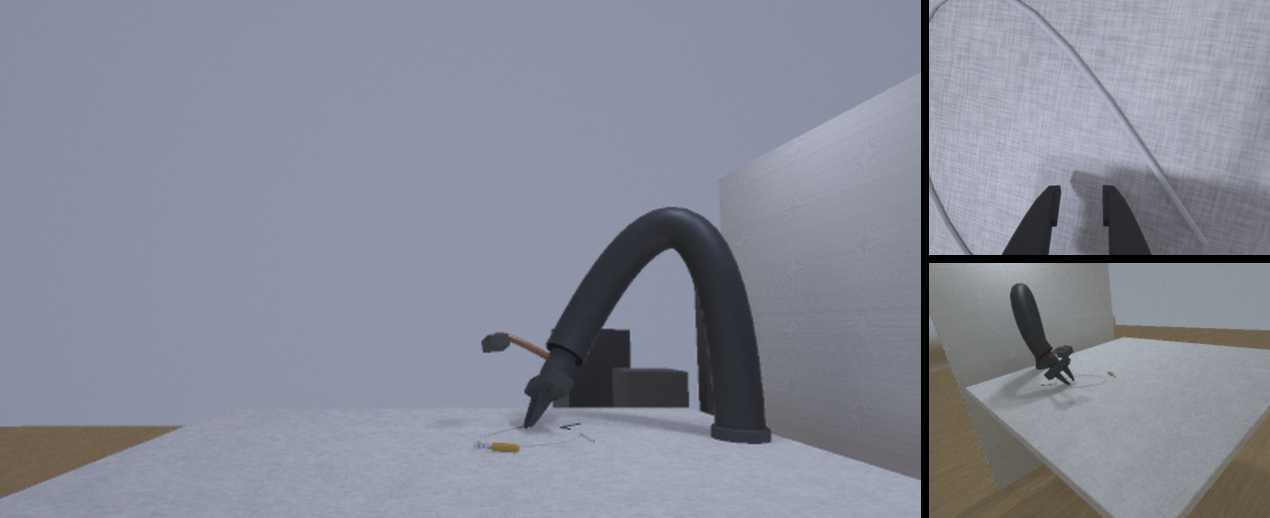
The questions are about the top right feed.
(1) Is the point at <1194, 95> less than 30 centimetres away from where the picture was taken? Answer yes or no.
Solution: yes
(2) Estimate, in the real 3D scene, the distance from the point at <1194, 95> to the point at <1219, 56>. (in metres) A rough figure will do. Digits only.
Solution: 0.02
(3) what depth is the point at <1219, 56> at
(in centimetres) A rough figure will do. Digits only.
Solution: 13
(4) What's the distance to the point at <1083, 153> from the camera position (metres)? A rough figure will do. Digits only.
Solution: 0.15
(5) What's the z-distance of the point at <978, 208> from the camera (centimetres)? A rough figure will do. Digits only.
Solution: 17
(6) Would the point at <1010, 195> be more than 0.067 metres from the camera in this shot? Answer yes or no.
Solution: yes
